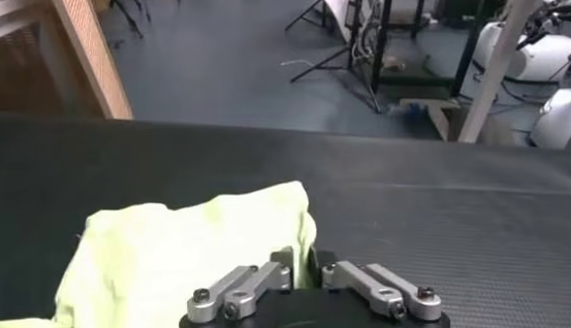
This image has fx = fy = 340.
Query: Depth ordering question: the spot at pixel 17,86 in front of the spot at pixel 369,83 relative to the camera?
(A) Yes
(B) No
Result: (A)
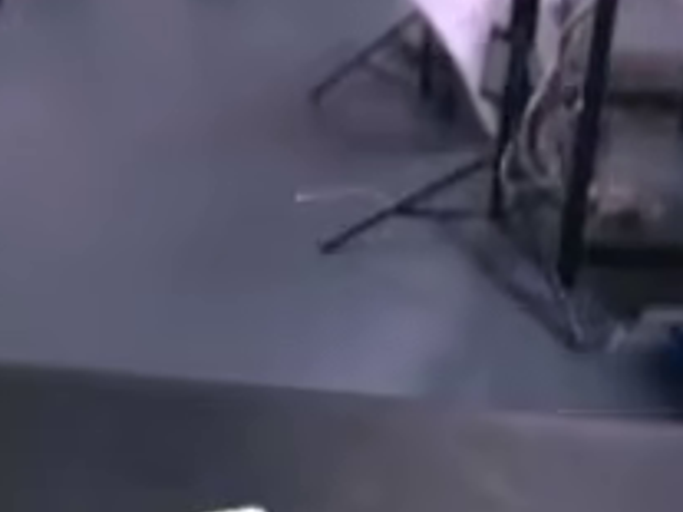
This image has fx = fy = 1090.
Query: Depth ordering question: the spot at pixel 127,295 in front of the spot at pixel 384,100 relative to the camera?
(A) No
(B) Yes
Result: (B)
